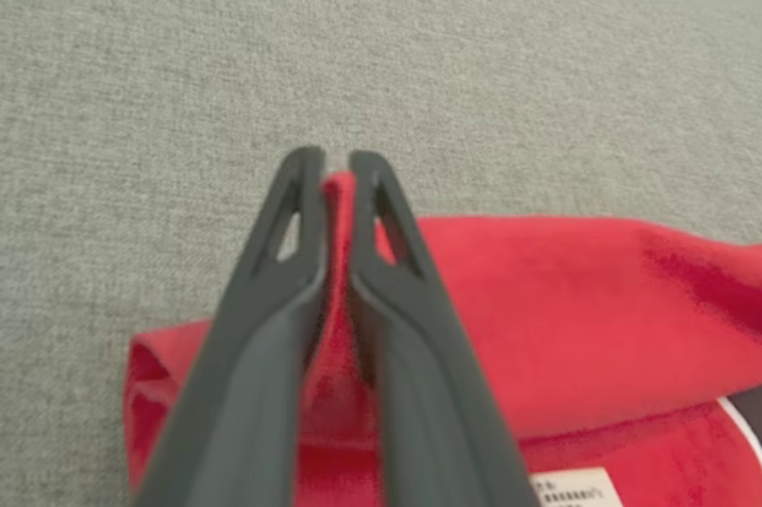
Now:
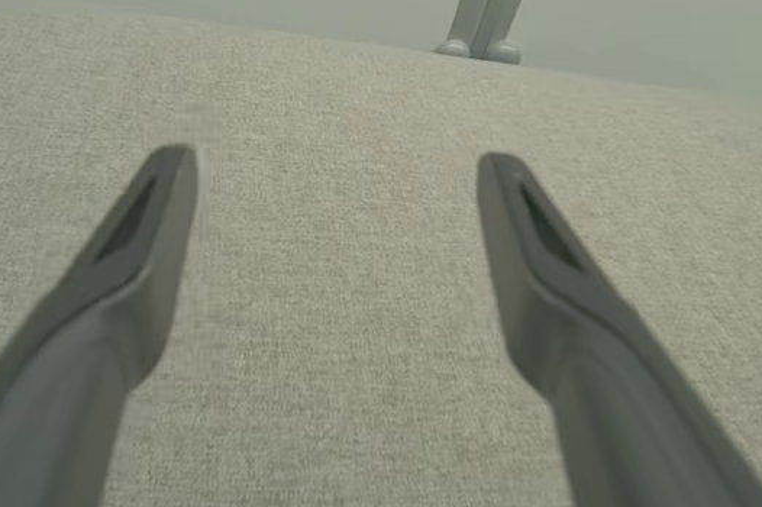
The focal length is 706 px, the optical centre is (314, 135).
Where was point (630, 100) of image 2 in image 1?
out of view
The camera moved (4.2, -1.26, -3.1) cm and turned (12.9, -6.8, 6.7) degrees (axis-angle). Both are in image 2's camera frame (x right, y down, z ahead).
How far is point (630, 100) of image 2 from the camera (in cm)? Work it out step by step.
In image 1: out of view, so can't triangulate
Depth ≈ 39.9 cm
